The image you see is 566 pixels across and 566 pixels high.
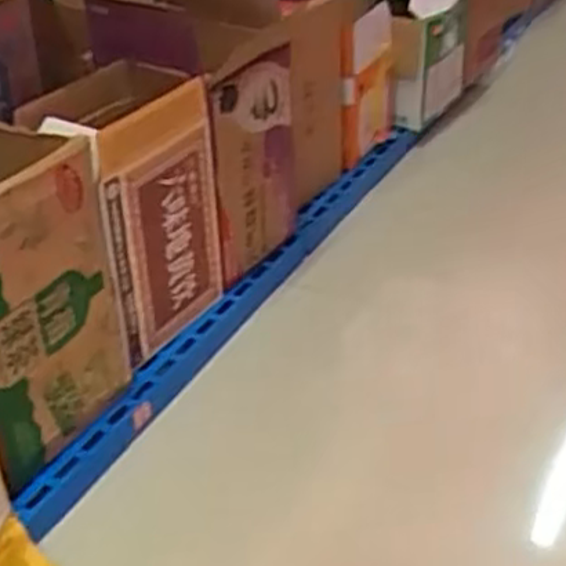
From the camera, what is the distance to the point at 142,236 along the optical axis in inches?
47.71

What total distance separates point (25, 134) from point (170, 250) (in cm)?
25.8

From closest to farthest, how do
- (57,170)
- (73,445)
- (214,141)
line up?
1. (57,170)
2. (73,445)
3. (214,141)

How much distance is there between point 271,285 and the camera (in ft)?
4.912

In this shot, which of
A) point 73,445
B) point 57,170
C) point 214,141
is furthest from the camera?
point 214,141

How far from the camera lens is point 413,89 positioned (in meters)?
1.875

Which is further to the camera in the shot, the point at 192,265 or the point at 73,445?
the point at 192,265

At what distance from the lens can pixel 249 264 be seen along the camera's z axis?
145.1cm

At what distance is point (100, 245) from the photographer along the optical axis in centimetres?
114.2

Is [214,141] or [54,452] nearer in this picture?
[54,452]

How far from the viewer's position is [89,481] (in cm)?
117.4

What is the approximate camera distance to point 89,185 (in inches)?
43.24

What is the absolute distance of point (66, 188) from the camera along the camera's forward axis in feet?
3.463

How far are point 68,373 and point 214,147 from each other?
38.8 cm

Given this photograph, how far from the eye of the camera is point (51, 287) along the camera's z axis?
106.6 cm

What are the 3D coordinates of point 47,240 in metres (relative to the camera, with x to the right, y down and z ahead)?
(-0.269, -0.048, 1.046)

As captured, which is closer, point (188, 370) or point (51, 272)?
point (51, 272)

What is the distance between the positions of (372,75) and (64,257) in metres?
0.886

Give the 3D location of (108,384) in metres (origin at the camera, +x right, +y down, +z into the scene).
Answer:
(-0.229, 0.133, 1.195)

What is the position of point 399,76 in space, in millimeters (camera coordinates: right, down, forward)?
(230, -408, 1828)

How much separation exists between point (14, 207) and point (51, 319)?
146 millimetres

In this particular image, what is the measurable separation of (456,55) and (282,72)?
75.1 cm

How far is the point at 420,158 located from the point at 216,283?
3.573ft
